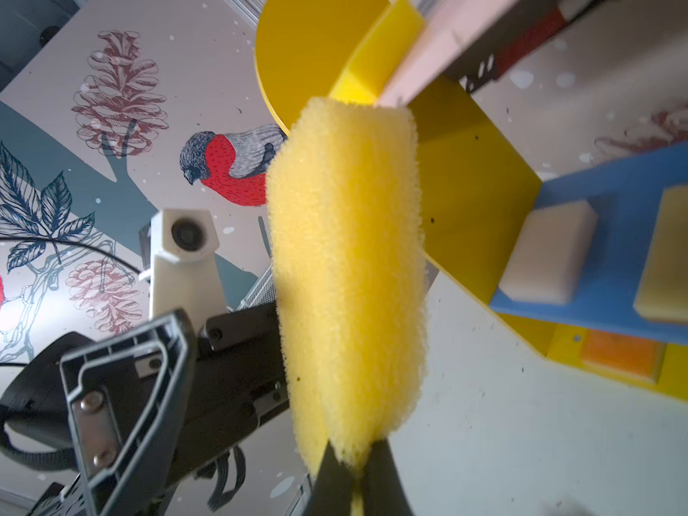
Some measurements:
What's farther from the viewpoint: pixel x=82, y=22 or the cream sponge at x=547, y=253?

The more distant is pixel x=82, y=22.

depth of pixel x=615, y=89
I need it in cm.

Its depth is about 37.9 centimetres.

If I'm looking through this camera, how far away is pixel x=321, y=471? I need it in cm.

Roughly 6.8 centimetres.

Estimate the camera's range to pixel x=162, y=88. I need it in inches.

25.0 inches, roughly.

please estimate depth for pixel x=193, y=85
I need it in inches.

Approximately 25.6 inches.

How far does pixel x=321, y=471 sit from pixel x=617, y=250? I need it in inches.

That's roughly 13.6 inches.

